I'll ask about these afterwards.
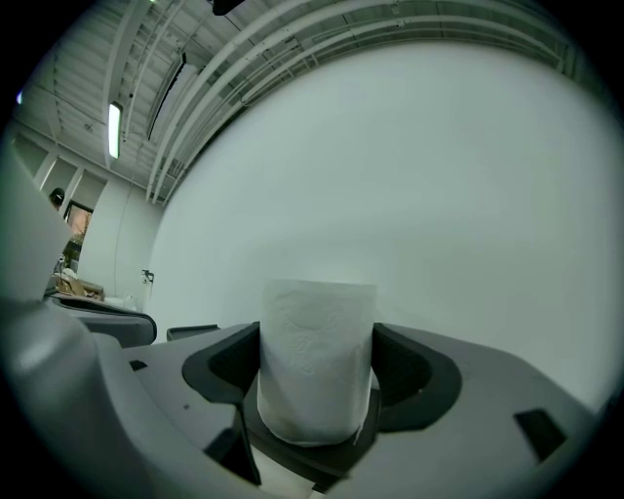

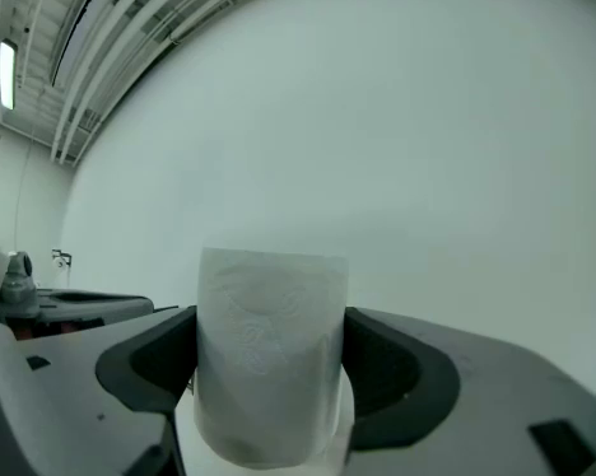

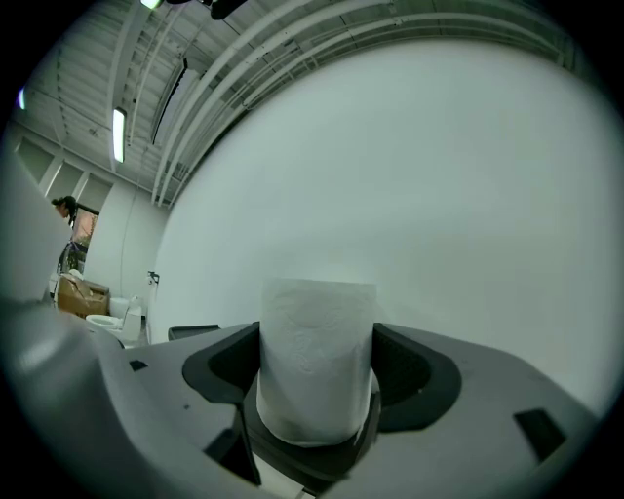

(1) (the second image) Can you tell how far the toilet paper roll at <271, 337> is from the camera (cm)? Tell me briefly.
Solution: Its depth is about 9.3 cm.
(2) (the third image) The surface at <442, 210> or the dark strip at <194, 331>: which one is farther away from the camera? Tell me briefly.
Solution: That's the dark strip at <194, 331>.
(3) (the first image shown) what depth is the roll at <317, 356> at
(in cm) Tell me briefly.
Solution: Roughly 8.2 cm.
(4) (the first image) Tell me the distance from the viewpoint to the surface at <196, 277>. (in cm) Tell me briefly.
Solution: It's about 32.6 cm away.
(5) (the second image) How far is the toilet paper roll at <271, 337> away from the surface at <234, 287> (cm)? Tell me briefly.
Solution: About 3.2 cm, straight-line.
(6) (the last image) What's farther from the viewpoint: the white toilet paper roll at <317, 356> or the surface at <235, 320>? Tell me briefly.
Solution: Looks like the surface at <235, 320>.
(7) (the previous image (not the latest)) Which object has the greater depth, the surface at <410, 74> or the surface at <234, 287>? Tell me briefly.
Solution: the surface at <410, 74>
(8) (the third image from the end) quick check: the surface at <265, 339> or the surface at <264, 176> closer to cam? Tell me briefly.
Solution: The surface at <265, 339> sits closer.
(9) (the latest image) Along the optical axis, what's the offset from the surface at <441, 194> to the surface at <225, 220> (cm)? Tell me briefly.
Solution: That's about 22.1 cm.
